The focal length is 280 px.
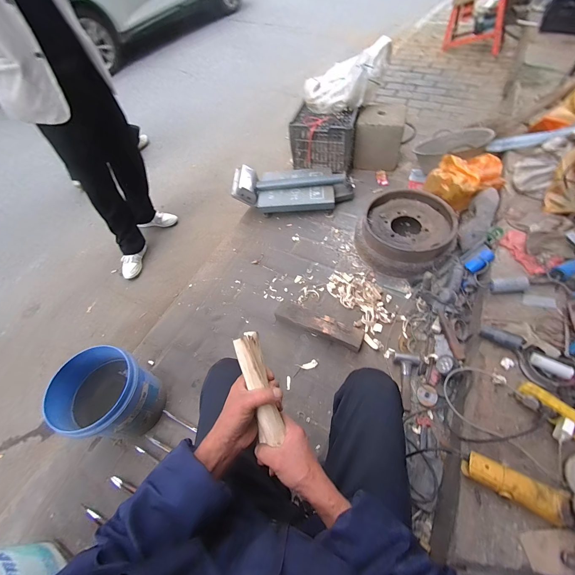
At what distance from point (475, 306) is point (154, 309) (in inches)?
62.28

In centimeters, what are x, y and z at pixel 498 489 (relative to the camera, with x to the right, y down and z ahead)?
(50.5, 48.3, 66.5)

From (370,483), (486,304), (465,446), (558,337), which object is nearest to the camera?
(370,483)

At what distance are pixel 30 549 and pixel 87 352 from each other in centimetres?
56.8

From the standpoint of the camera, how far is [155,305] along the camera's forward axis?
1.604m

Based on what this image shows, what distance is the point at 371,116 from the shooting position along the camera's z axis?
1.577m

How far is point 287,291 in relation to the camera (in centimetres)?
129.4

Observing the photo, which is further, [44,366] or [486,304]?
[44,366]

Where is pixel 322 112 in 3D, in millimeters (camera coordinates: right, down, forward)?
(206, -1026, 1642)

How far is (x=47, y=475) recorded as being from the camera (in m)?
1.043

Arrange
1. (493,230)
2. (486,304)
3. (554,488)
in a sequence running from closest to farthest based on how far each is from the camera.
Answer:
(554,488) < (486,304) < (493,230)

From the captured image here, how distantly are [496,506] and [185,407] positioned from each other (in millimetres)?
1005

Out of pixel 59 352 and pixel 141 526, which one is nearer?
pixel 141 526

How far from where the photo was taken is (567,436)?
2.262ft

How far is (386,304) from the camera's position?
1.203 metres

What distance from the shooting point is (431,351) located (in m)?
1.055

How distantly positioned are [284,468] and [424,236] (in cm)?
116.2

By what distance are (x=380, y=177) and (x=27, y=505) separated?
215.5 cm

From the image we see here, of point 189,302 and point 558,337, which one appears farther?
point 189,302

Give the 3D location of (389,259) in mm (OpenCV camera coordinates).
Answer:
(452, -126, 1239)

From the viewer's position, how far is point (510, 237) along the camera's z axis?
112.7 centimetres

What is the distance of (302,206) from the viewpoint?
1.519m

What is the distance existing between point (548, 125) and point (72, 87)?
219.3cm
